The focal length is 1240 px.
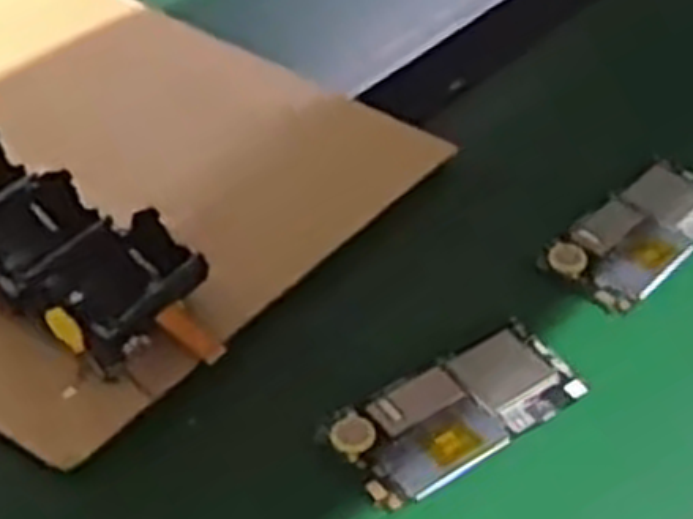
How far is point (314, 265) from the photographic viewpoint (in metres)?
0.65

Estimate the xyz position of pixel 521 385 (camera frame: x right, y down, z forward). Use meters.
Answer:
(0.087, 0.063, 0.610)

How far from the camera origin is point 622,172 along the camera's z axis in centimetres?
71.8

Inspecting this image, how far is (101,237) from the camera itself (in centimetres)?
66.4

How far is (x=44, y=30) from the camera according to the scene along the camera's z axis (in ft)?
2.85

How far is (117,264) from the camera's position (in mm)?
660

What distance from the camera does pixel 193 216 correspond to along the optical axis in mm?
664

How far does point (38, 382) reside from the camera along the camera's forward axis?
0.61 m

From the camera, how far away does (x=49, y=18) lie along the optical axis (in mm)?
875

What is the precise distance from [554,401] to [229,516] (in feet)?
0.55

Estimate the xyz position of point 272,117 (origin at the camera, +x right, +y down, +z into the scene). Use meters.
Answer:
(-0.040, -0.080, 0.728)

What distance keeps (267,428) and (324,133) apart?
18.5 cm

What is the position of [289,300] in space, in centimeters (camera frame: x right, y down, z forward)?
(-2.7, 2.1, 63.9)

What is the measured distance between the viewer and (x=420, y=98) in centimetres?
81.4
